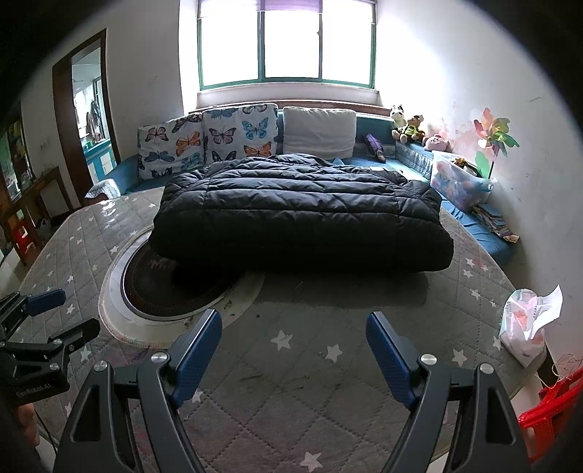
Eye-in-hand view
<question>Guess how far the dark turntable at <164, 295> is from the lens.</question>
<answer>Maybe 26.2 centimetres.</answer>
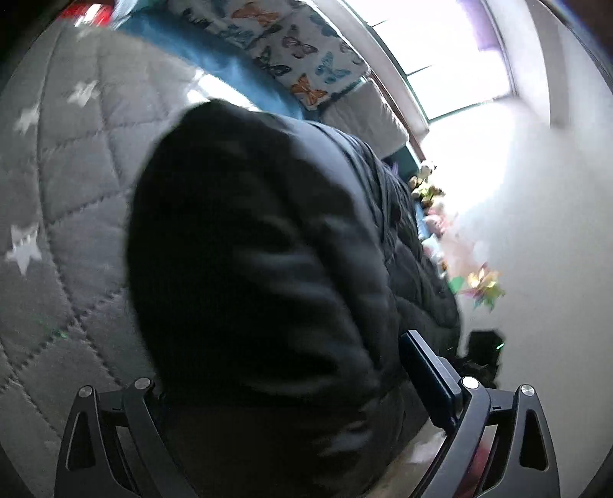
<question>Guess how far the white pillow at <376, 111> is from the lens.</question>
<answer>Maybe 149.8 centimetres.</answer>
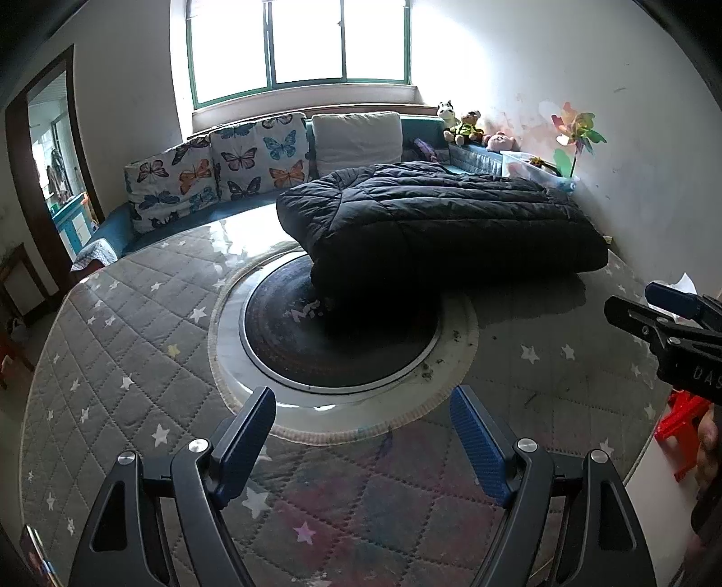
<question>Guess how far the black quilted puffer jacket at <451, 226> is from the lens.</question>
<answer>Maybe 29.9 centimetres.</answer>
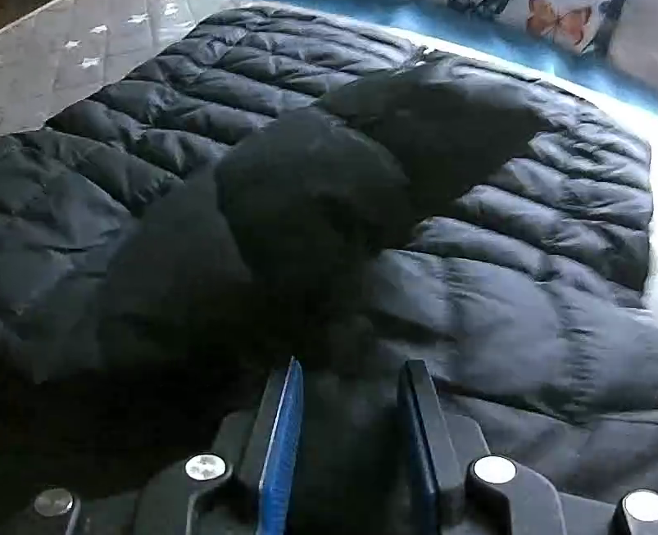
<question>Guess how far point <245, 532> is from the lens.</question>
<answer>Maybe 6.9 centimetres.</answer>
